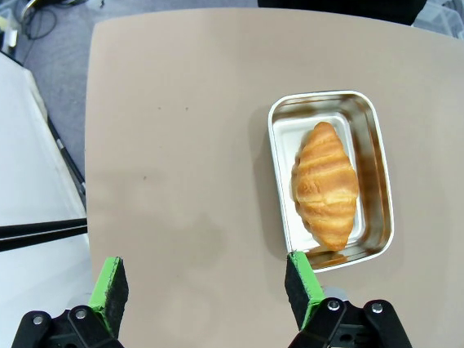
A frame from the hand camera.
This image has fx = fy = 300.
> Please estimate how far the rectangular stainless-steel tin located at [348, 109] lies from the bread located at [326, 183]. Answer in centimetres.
10.1 cm.
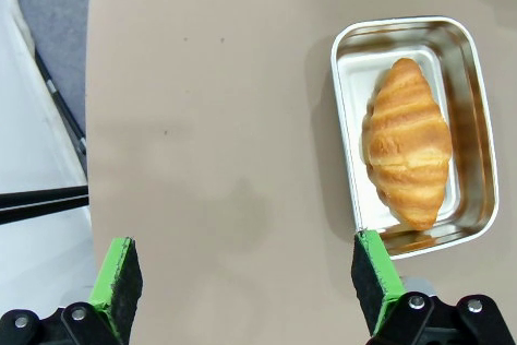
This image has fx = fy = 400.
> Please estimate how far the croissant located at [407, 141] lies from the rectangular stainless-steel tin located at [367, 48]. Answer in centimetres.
9.5 cm.
